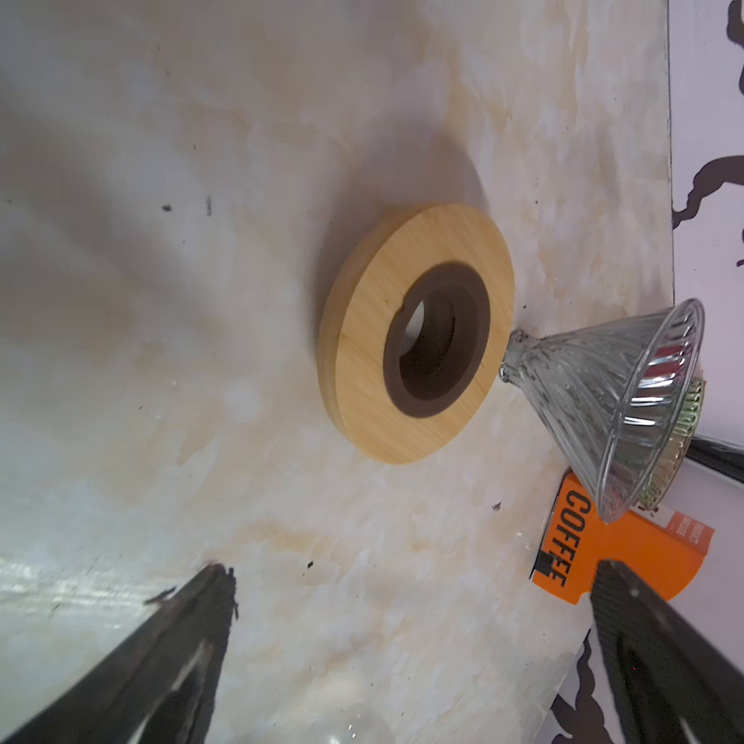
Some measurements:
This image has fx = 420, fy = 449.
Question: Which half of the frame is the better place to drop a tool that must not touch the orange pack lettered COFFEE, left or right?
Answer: Left.

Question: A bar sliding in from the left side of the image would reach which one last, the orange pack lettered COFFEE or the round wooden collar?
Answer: The orange pack lettered COFFEE.

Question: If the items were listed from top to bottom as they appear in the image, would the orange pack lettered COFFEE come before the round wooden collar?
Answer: No.

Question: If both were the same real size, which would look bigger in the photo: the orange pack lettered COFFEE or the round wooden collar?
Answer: The round wooden collar.

